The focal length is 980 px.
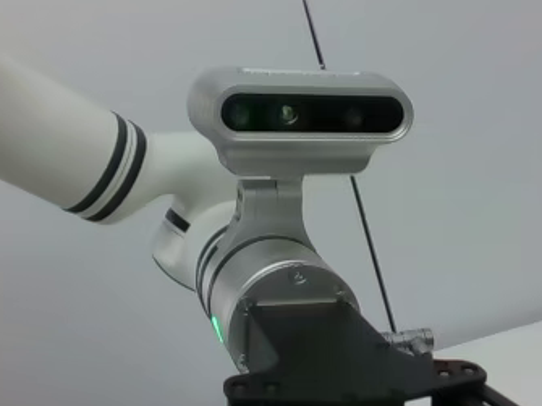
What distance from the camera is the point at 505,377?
0.742 meters

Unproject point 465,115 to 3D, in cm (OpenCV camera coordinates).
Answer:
(16.6, -7.5, 83.1)

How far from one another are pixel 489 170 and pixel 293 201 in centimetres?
41.7

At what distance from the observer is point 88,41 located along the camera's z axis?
0.814 meters

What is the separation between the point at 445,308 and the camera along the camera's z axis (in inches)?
33.41

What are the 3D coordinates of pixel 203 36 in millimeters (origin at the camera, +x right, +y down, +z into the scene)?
(-56, -138, 816)

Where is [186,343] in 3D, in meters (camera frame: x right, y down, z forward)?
(-0.072, 0.121, 0.848)

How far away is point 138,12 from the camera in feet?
2.663

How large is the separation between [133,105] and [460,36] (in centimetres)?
28.1

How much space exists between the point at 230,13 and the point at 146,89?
94 millimetres

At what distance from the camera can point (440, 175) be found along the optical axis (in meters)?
0.837

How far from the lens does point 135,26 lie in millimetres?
813

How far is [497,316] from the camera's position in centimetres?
85.0

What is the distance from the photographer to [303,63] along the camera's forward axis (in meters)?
0.821

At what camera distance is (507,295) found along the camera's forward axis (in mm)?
848

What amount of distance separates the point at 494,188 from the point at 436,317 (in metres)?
0.124

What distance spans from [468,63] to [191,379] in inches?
14.18

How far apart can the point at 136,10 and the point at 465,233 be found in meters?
0.336
